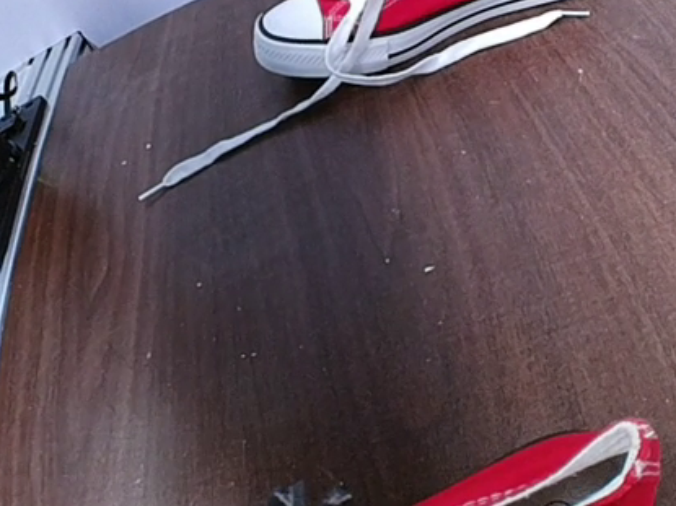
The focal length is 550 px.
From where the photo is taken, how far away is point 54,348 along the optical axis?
311 millimetres

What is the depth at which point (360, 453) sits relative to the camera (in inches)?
8.84

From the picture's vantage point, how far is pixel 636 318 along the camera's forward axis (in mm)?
214

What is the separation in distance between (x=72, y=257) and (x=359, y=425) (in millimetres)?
234

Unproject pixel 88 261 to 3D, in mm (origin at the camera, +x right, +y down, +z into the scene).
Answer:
(-165, 7, 342)

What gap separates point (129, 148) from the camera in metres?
0.392

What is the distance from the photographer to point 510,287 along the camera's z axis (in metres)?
0.241

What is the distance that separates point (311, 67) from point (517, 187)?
5.84 inches

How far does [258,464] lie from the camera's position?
9.29 inches

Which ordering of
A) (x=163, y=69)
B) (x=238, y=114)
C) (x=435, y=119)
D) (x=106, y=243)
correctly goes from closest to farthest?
(x=435, y=119) → (x=106, y=243) → (x=238, y=114) → (x=163, y=69)

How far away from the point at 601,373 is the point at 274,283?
16.4 cm

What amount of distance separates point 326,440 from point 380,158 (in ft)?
0.509

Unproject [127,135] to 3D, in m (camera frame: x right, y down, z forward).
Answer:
(-0.163, -0.090, 0.403)

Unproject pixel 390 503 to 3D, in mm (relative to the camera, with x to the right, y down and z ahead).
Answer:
(22, 102, 209)

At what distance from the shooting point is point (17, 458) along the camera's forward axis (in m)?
0.276

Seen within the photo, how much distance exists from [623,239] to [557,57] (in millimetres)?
130

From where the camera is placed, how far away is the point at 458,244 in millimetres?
262

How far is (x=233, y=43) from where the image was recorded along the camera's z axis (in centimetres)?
42.1

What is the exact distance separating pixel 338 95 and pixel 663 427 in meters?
0.266

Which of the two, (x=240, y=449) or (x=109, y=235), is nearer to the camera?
(x=240, y=449)

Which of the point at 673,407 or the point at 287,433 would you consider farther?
the point at 287,433

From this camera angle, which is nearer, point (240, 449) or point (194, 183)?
point (240, 449)

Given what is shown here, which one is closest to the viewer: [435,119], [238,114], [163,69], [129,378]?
[129,378]
